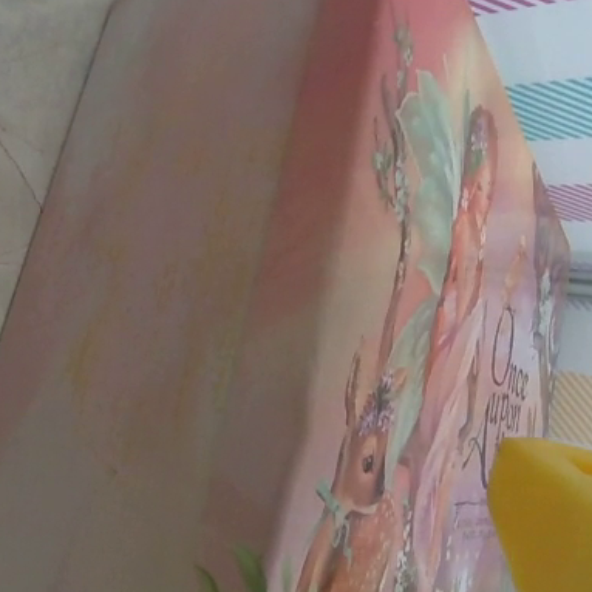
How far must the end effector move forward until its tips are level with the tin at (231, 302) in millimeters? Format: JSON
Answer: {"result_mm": 28}
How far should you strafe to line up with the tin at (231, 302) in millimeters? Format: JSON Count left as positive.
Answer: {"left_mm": -4}
